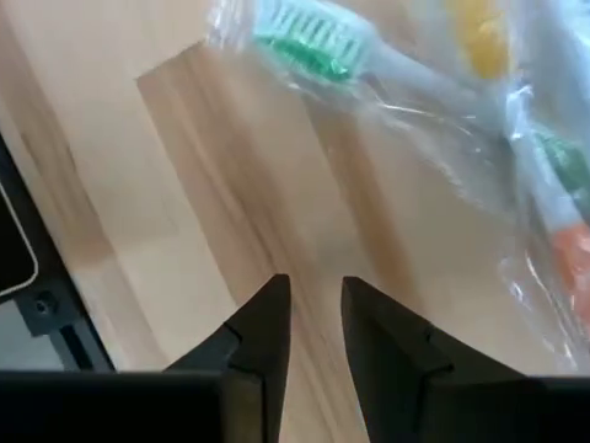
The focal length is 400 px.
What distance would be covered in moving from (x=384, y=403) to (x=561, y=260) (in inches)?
2.33

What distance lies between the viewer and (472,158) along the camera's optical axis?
99mm

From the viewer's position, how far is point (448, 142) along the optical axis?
0.327 ft

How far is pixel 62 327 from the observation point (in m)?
0.136

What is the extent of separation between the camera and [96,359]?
0.450 ft

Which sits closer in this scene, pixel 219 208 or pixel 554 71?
pixel 554 71

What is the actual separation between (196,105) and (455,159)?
7.1 centimetres

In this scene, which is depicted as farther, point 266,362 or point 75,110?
point 75,110

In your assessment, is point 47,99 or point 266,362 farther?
point 47,99

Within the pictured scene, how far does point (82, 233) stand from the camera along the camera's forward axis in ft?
0.420

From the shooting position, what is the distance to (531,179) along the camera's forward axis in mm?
97

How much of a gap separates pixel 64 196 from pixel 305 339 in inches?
3.54

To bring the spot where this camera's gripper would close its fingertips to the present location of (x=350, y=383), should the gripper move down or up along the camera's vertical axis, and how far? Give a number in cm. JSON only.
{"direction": "down", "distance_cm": 2.9}

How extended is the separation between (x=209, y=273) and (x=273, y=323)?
5.1 centimetres

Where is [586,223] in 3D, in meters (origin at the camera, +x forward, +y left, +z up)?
(0.096, -0.069, 0.000)

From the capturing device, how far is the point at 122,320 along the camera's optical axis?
13.1cm

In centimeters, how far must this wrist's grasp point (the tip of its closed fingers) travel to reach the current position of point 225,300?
3.1

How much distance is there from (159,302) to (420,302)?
80 mm

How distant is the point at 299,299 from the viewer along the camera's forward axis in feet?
0.382

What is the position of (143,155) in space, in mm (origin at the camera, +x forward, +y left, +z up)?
(118, 46, 20)

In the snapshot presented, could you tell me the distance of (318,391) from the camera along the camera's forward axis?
4.76 inches

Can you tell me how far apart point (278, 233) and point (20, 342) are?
110 mm

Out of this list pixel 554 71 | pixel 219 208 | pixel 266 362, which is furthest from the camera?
pixel 219 208

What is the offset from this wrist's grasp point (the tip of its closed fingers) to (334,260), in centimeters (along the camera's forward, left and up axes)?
(0.2, -0.5, 0.8)

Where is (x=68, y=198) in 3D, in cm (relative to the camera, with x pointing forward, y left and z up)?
(12.7, 7.4, 0.7)

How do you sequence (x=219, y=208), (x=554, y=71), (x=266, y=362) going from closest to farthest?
(x=266, y=362) < (x=554, y=71) < (x=219, y=208)

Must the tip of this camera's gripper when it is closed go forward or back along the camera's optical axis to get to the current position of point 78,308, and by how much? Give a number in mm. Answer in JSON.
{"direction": "forward", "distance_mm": 24}
